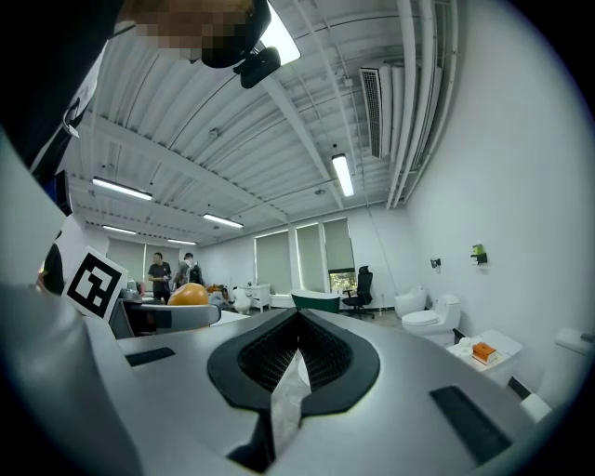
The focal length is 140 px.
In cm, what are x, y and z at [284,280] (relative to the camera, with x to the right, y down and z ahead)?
(-42.0, 123.8, 416.0)

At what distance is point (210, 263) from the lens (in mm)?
5785

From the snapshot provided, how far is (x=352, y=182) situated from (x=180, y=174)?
323.2 centimetres

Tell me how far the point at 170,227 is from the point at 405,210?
7064 mm

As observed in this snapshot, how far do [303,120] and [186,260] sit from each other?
3223 millimetres

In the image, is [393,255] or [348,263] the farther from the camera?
[348,263]

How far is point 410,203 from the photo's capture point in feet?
8.581

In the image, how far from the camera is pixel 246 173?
7.213 ft

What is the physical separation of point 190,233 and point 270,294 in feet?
12.564

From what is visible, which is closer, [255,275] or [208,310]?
[208,310]

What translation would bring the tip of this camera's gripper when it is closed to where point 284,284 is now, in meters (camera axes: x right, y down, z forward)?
(-0.412, 1.321, 4.023)

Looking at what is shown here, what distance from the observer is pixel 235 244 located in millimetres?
5257

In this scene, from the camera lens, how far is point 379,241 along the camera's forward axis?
3138mm

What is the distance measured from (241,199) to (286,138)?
1.487 meters

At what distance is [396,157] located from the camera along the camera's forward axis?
63.48 inches

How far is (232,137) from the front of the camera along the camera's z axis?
1464 millimetres

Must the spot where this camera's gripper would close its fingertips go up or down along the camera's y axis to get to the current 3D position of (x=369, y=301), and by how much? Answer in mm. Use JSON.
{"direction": "down", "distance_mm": 1199}

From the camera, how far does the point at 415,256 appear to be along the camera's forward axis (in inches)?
105.26

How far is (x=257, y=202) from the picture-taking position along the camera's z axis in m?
3.015

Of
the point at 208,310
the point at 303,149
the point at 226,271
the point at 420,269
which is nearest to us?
the point at 208,310

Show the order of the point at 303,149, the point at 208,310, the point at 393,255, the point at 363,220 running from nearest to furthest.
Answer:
the point at 208,310, the point at 303,149, the point at 393,255, the point at 363,220

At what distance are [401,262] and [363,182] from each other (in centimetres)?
199.4

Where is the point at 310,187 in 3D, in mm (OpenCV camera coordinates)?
(205, -955, 2498)

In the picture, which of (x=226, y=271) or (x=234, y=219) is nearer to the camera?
(x=234, y=219)

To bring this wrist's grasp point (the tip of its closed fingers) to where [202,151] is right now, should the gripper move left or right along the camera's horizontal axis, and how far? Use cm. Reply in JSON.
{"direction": "left", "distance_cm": 133.7}

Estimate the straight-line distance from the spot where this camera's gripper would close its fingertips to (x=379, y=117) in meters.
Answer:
1.850

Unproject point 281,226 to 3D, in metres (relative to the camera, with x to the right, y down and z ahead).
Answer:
(-0.572, -0.421, 4.543)
